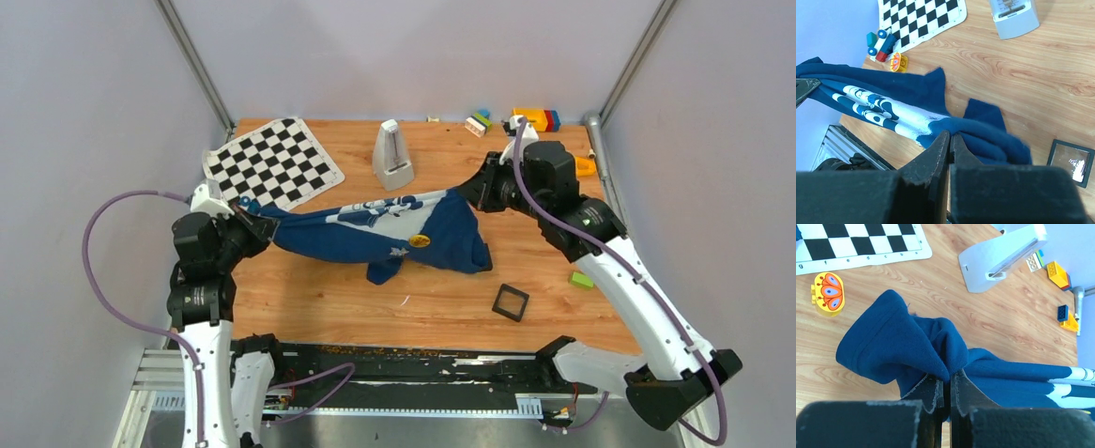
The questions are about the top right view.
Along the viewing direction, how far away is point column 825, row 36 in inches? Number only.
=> 27.0
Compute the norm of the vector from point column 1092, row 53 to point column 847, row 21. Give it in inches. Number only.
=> 29.5
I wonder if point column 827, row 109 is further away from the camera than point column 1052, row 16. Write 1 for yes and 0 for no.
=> 1
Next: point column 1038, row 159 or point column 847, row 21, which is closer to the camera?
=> point column 1038, row 159
